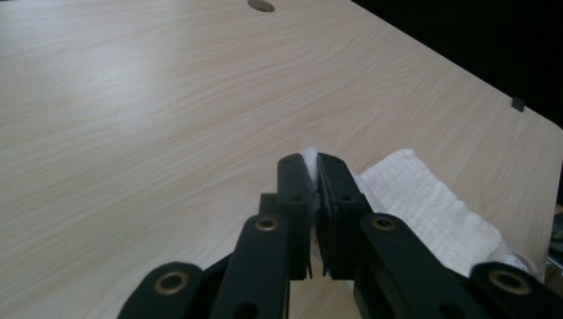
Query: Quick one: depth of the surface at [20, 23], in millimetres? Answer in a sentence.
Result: The distance from the camera to the surface at [20, 23] is 309 millimetres.
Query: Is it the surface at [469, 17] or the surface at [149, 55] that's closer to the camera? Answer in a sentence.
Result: Of the surface at [469, 17] and the surface at [149, 55], nearest the camera position is the surface at [149, 55].
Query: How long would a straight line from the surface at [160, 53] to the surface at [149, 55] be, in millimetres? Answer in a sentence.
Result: distance from the surface at [160, 53] to the surface at [149, 55] is roughly 12 millimetres
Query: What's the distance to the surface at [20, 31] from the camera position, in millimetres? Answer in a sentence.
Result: In this image, the depth of the surface at [20, 31] is roughly 302 millimetres.
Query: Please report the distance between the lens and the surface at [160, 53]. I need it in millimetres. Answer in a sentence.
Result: The surface at [160, 53] has a depth from the camera of 339 millimetres.
